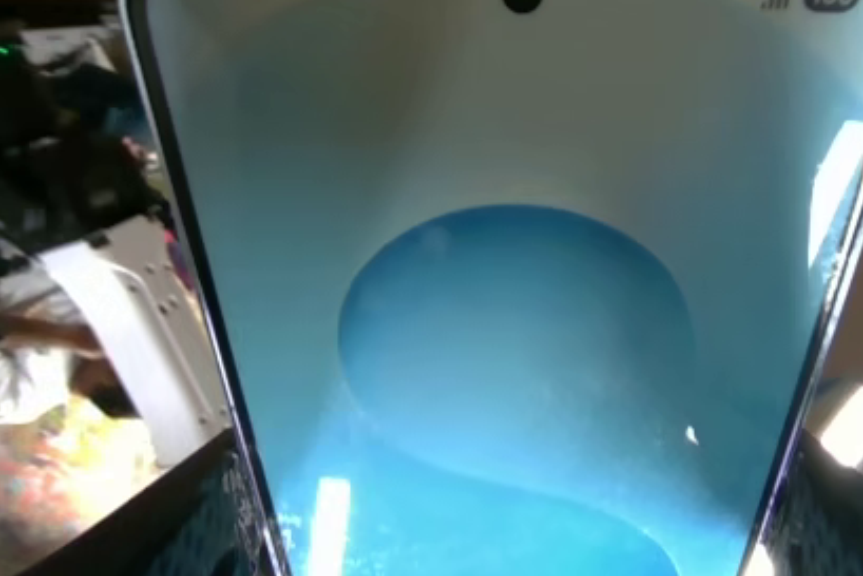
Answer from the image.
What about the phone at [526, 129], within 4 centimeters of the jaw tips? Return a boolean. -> false
